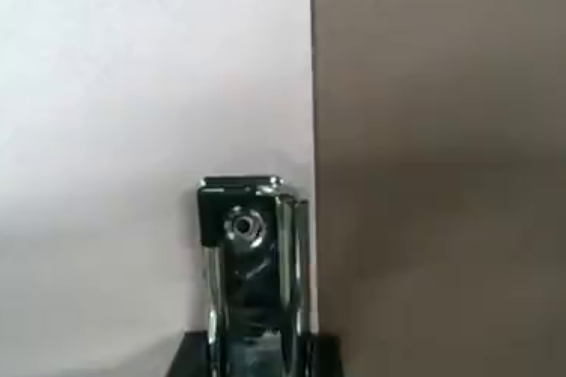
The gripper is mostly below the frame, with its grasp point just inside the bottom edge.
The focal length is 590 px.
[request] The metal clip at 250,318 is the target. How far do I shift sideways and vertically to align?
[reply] 0.1 inches left; 0.7 inches up
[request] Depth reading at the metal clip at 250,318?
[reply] 5.5 inches
